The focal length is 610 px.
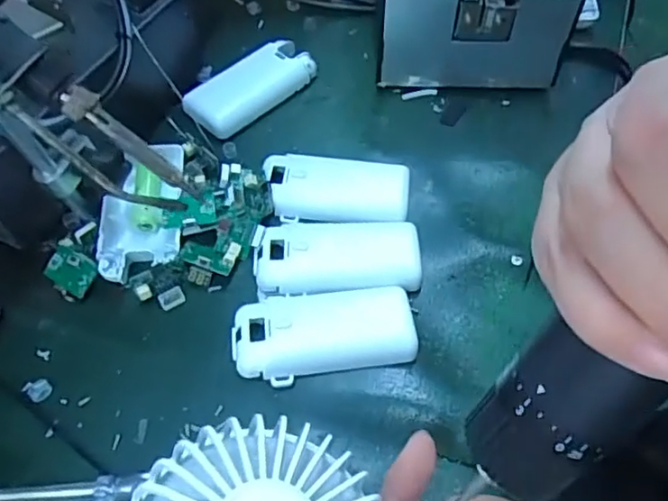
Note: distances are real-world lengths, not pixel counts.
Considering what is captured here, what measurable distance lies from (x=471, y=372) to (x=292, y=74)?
24.0 cm

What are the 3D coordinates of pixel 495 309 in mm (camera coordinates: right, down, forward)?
(92, 33, 342)

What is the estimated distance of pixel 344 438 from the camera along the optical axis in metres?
0.303

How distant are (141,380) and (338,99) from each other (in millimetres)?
231

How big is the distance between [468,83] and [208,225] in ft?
0.682

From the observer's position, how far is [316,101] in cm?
42.9

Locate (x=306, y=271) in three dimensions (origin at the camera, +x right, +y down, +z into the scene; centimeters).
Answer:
(-1.5, 1.2, 34.0)

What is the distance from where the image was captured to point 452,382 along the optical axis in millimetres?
314

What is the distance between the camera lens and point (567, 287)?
14.1cm

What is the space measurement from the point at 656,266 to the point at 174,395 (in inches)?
10.07

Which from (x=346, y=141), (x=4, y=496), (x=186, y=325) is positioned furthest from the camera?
(x=346, y=141)

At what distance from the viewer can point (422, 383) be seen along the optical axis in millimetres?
312

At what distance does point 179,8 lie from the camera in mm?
390

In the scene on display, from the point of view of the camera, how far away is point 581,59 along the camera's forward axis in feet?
1.460

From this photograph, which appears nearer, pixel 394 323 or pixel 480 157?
pixel 394 323

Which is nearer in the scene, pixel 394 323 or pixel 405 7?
pixel 394 323

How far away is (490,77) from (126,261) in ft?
0.883

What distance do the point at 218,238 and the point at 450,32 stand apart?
197 mm

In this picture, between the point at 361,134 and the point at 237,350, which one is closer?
the point at 237,350

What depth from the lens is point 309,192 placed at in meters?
0.371

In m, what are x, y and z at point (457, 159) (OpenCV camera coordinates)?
(0.082, -0.061, 0.403)

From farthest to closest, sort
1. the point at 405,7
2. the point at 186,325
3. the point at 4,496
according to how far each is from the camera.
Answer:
the point at 405,7
the point at 186,325
the point at 4,496

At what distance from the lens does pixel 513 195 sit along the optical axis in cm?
38.2
